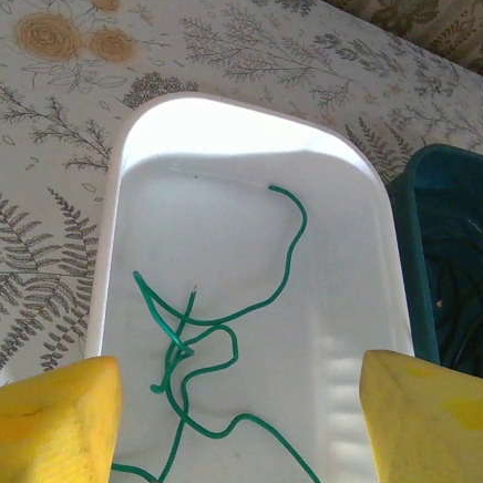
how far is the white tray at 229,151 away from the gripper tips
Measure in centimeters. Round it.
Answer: 19 centimeters
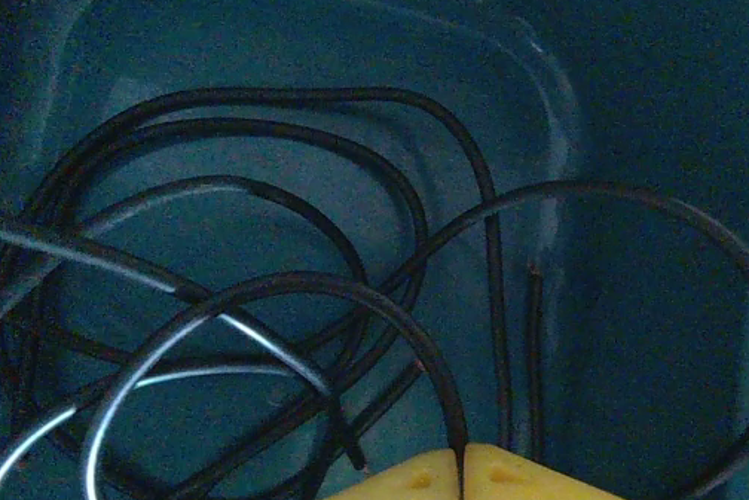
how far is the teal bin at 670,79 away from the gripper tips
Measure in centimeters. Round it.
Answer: 9 centimeters
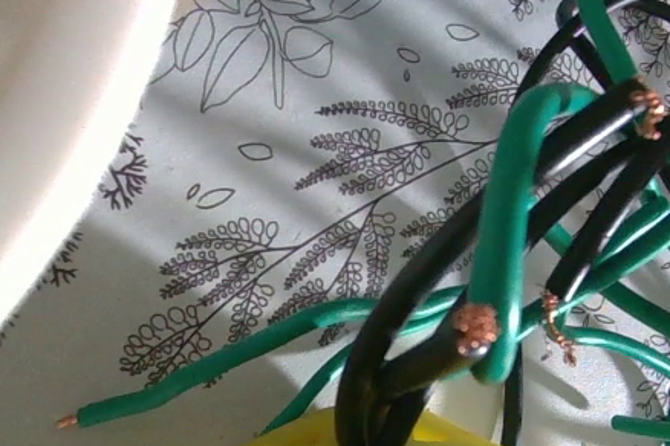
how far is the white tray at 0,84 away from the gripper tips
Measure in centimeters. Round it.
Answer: 8 centimeters
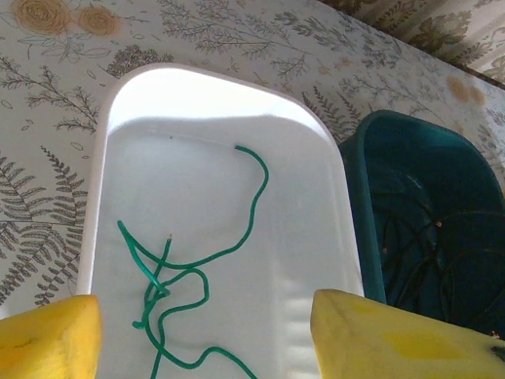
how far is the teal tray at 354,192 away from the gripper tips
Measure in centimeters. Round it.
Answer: 20 centimeters
